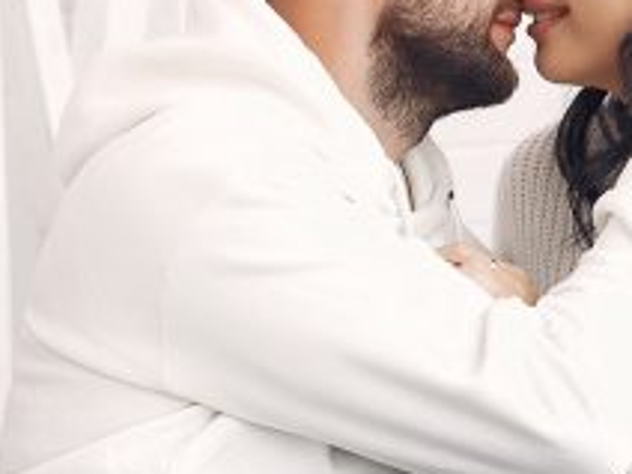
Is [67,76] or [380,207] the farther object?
[67,76]

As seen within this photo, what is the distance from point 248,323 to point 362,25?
418mm

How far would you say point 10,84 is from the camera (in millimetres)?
2678

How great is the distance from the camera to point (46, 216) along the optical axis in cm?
281

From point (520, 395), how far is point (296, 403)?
16cm

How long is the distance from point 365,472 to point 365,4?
0.44 metres

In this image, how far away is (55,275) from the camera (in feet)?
5.81

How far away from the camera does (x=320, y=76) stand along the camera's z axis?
1832 mm

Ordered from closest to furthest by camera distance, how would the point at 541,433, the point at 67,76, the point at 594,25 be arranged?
the point at 541,433
the point at 594,25
the point at 67,76

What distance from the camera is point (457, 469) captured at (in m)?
1.68

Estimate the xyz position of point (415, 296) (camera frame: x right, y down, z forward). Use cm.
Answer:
(7, 4, 167)

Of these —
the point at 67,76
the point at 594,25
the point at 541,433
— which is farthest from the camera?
the point at 67,76

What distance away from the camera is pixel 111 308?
5.62 ft

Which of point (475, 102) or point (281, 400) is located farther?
point (475, 102)

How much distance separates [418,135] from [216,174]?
15.1 inches

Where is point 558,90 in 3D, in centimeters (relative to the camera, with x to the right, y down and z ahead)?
(31, -19, 294)

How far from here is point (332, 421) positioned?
1.66 meters

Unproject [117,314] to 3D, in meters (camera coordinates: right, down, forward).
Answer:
(-0.14, 0.06, 1.71)

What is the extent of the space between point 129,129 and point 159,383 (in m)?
0.20

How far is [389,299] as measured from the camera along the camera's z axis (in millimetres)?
1658

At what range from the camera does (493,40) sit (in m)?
2.02

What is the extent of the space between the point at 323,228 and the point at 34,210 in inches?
49.7

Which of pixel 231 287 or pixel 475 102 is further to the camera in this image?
pixel 475 102
